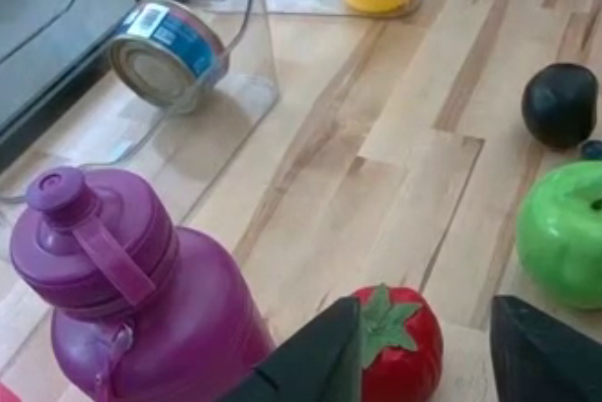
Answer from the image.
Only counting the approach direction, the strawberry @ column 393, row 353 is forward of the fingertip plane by 138 mm.
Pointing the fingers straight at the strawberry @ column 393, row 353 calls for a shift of 2 mm to the left and 98 mm down.
